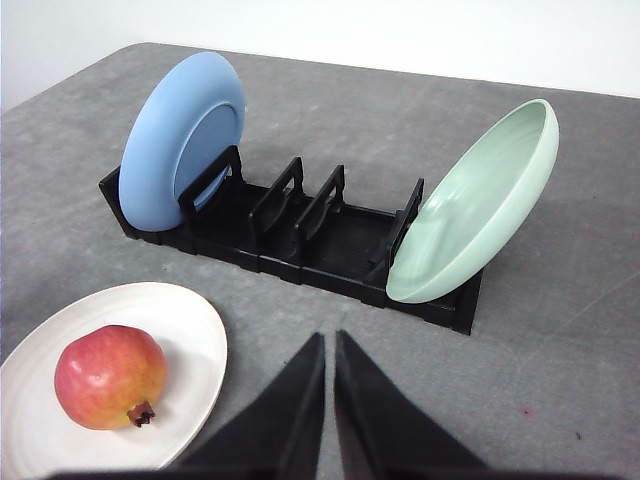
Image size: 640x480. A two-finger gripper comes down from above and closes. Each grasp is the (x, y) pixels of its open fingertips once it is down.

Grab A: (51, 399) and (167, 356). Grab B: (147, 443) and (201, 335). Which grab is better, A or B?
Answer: A

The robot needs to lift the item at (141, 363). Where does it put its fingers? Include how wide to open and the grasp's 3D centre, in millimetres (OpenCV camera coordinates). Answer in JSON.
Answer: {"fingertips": [[59, 418], [161, 335]], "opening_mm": 90, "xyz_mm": [-169, 107, 357]}

